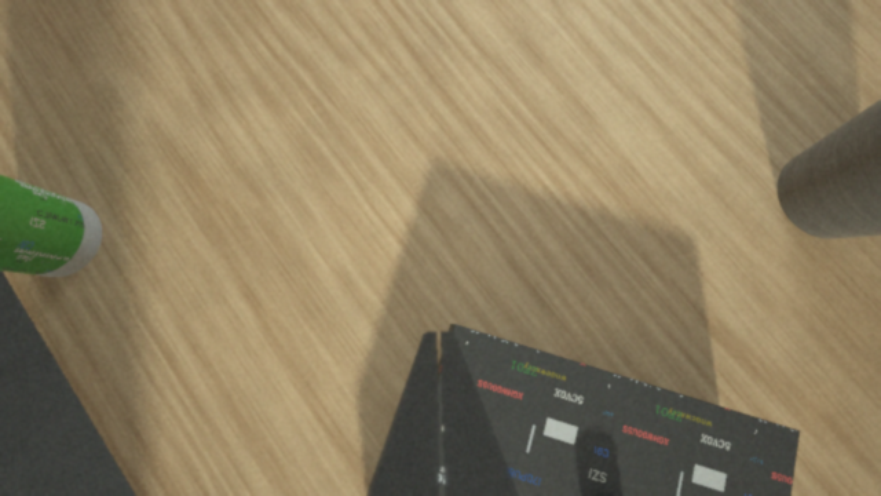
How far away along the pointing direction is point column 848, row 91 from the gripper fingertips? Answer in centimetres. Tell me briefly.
The approach-axis offset between the TCP and point column 848, row 91 is 24.7 centimetres.

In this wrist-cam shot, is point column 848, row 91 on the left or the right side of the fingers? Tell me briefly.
To center on point column 848, row 91, the arm must translate right.

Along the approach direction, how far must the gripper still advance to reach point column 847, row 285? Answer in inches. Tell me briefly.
The gripper's remaining advance to be level with point column 847, row 285 is 7.0 inches.

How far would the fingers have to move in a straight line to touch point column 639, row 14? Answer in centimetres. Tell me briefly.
Point column 639, row 14 lies roughly 34.0 centimetres from the fingertips.

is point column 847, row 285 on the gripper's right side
Yes.

